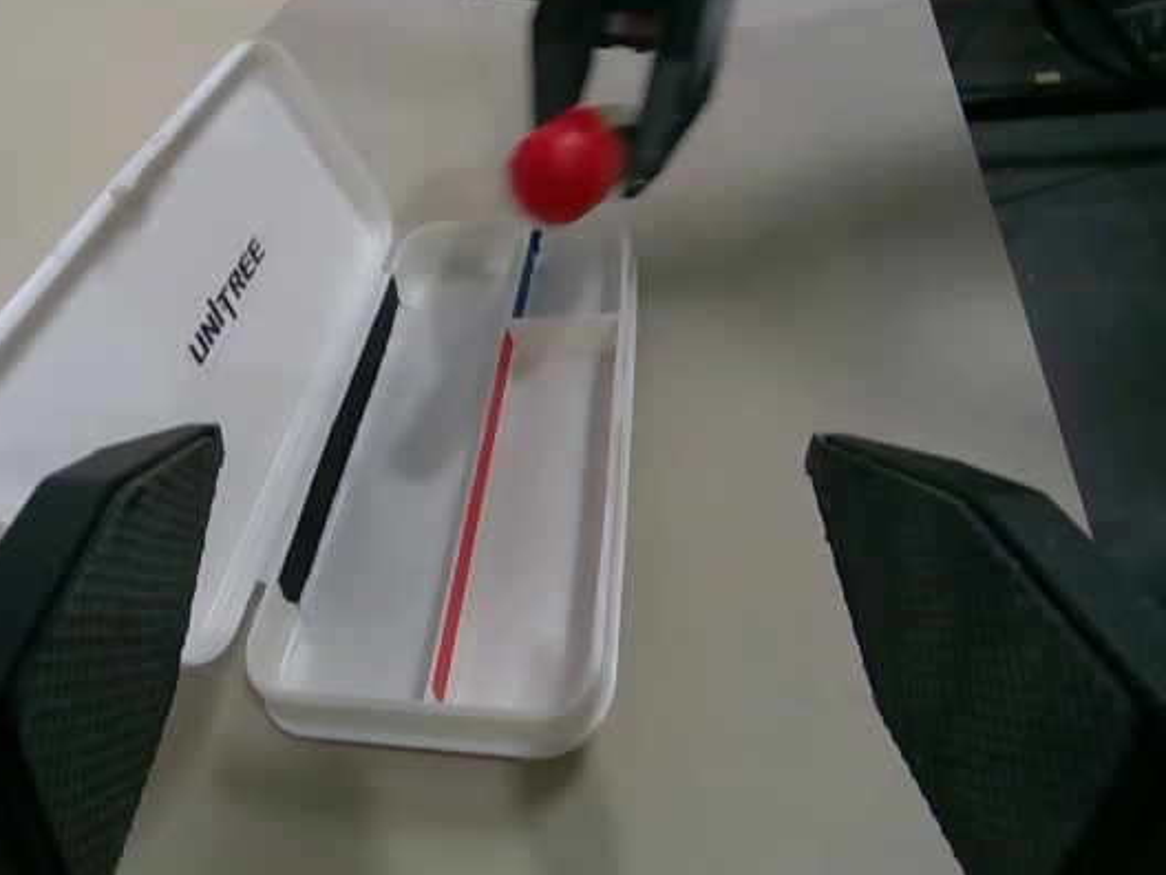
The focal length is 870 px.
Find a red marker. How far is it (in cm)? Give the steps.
Pixel: (564, 166)
Opposite edges: (520, 201), (614, 131)
Size in the image = sqrt((614 - 520)**2 + (201 - 131)**2) = 117 px
True size ~ 2.9 cm
Distance from the camera = focal length * true size / size in the image = 870 * 2.9 / 117 = 21.6 cm
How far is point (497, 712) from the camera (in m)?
0.199
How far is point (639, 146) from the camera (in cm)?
22.4
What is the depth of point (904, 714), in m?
0.081
